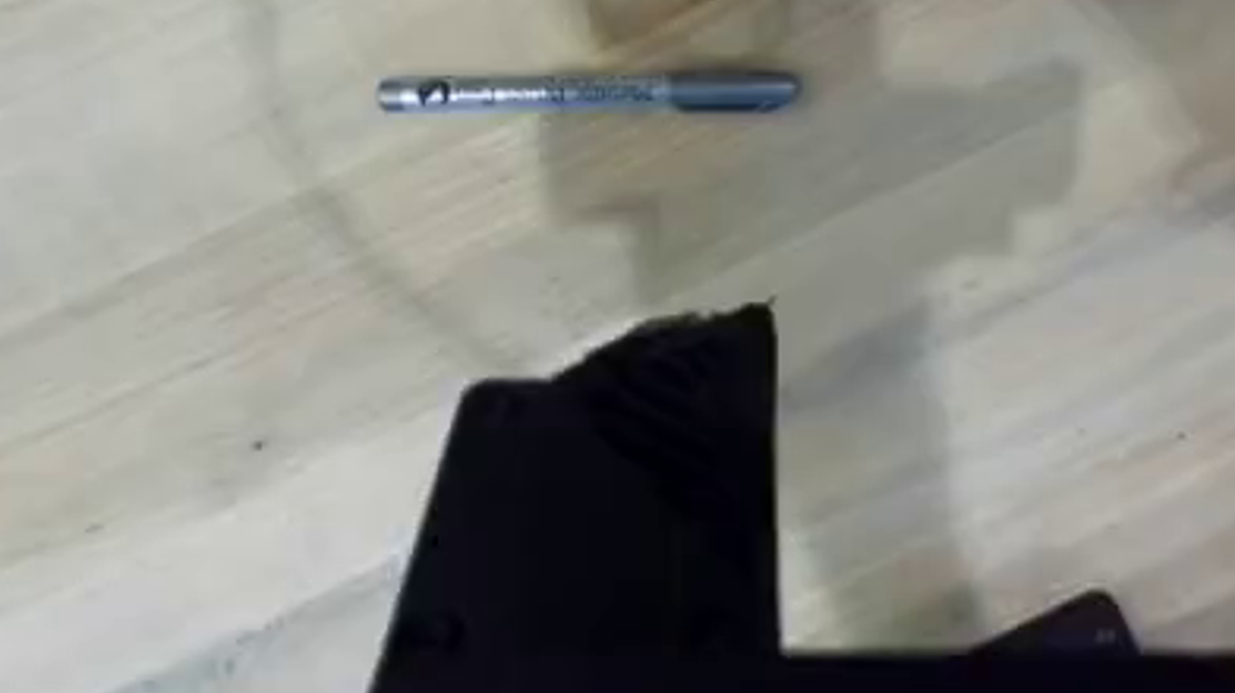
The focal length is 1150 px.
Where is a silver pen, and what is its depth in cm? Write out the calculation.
Location: (704, 92)
Endpoints: (379, 91), (798, 91)
Size in the image = 798 − 379 = 419 px
Real size ≈ 14.4 cm
Depth = focal length × real size / size in the image = 1150 × 14.4 / 419 = 39.5 cm
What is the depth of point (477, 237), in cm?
41.1
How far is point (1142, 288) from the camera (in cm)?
45.1
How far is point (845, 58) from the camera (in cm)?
41.2
